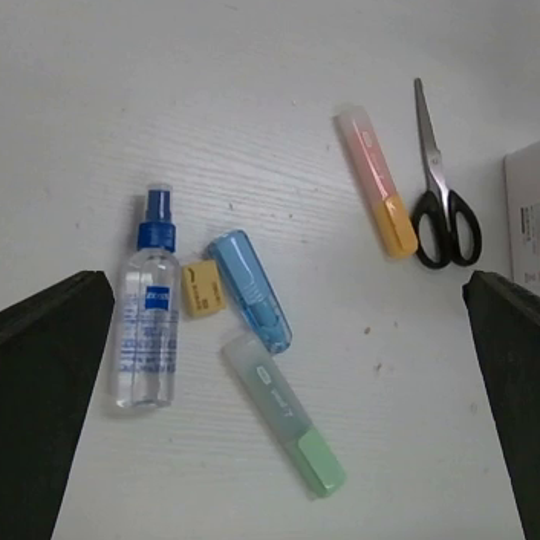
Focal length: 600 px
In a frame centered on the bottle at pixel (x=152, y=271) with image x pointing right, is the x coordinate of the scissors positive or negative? positive
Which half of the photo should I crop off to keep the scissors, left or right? left
